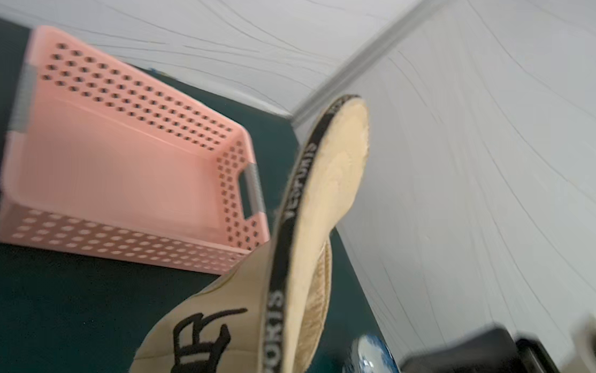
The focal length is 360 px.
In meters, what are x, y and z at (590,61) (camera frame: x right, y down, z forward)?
(0.483, -0.194, 0.644)

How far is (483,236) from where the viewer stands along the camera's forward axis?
0.71m

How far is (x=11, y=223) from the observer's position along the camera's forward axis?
0.922 feet

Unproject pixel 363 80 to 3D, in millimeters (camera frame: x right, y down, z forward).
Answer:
(148, -230, 861)

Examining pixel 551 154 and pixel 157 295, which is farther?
pixel 551 154

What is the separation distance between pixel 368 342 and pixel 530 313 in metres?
0.30

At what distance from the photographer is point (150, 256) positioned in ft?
1.27

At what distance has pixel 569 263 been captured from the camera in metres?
0.64

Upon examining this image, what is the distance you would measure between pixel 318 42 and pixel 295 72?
0.08 meters

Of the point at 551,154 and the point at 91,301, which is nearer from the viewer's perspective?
the point at 91,301

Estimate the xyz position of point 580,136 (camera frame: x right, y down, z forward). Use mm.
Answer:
(469, -76, 643)

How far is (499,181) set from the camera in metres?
0.70

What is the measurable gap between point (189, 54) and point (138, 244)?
15.22 inches

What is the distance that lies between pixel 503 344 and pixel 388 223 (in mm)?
555

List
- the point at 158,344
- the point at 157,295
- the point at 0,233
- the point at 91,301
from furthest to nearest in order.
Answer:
the point at 157,295
the point at 91,301
the point at 0,233
the point at 158,344

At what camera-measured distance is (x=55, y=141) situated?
38.6cm

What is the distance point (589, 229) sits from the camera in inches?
24.66

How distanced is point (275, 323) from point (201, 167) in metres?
0.50

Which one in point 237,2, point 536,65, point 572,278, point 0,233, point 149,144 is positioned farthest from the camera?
point 536,65

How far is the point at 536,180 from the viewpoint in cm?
67.0

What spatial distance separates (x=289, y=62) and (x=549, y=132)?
494 millimetres

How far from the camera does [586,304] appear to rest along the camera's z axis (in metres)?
0.62
